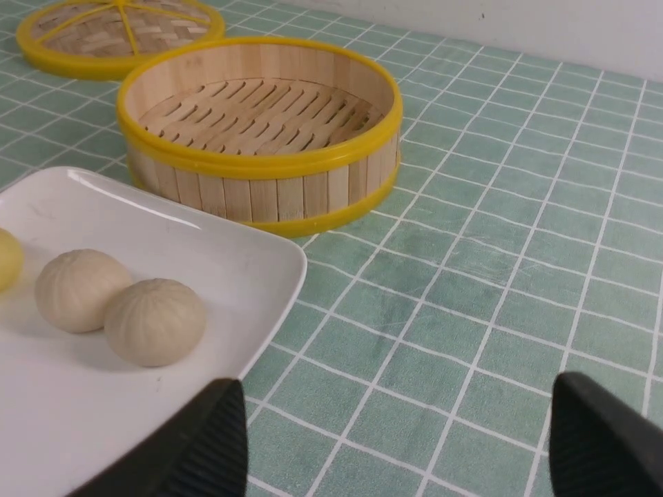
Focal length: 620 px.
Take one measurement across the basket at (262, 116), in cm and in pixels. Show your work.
Physical span ≈ 20.7 cm
Opposite edges: (120, 125), (398, 146)
Span in pixels = √((398 − 120)² + (146 − 125)²) = 279 px
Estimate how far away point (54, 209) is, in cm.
45.7
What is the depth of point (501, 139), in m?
0.60
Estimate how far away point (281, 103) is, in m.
0.57
